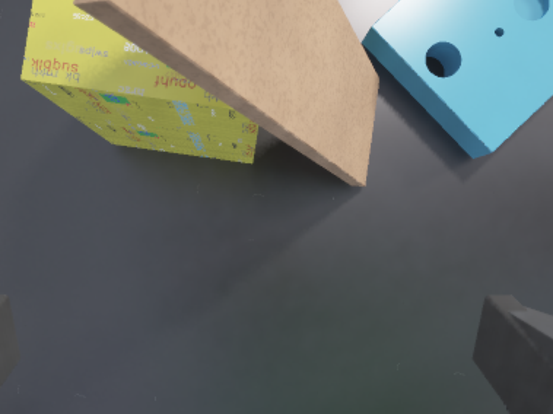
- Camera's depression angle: 85°
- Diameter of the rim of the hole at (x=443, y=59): 2 cm
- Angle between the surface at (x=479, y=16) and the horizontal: 0°
